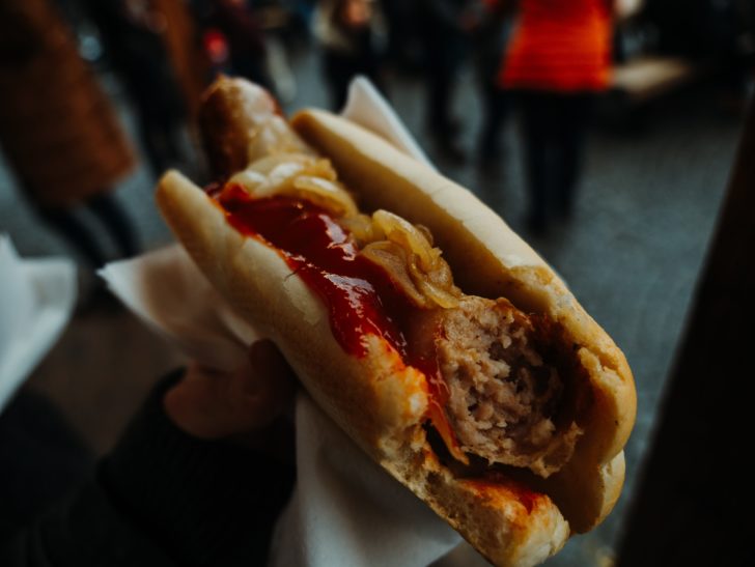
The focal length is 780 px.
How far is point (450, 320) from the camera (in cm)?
18.9
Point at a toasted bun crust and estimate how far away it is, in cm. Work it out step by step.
Position in the image: (497, 278)
Edge pixels: (316, 110), (621, 483)
Size in the image = √((621 − 316)² + (483 − 110)²) = 482 px
Actual size ≈ 12.5 cm
Distance from the camera = focal length × actual size ÷ size in the image = 780 × 12.5 ÷ 482 = 20.2 cm
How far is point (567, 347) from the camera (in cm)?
19.0
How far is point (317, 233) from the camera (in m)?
0.21
